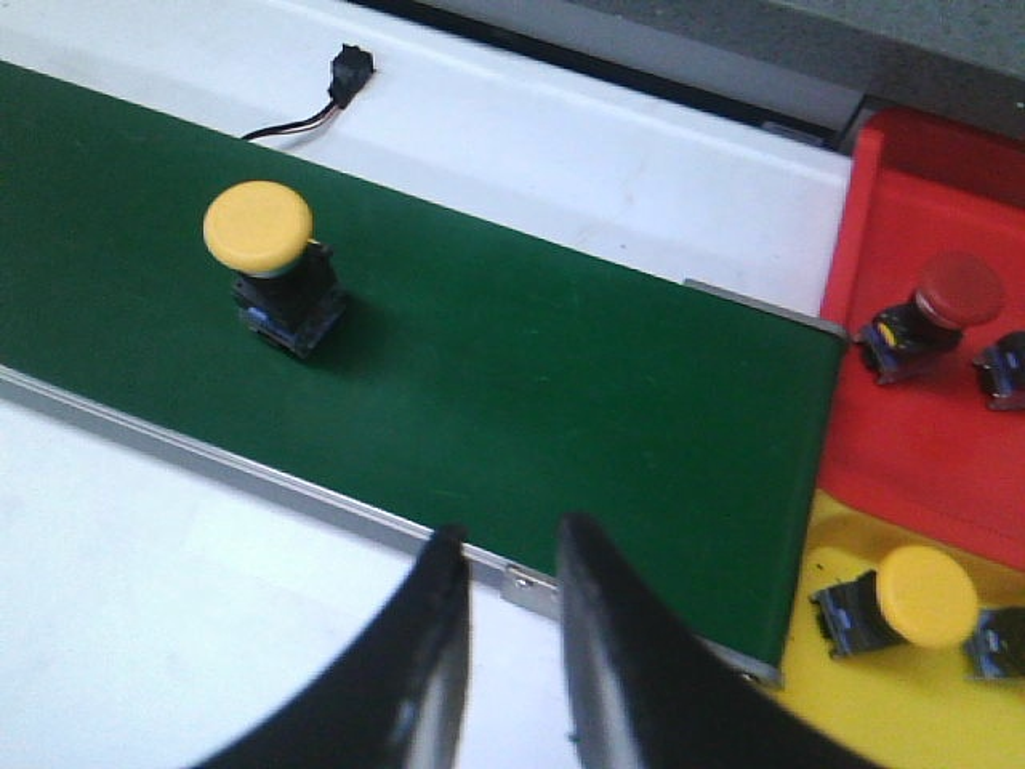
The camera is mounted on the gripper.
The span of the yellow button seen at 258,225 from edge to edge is 3.7 cm.
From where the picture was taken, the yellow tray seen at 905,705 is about 35.3 cm away.
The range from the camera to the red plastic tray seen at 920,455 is 40.0 cm.
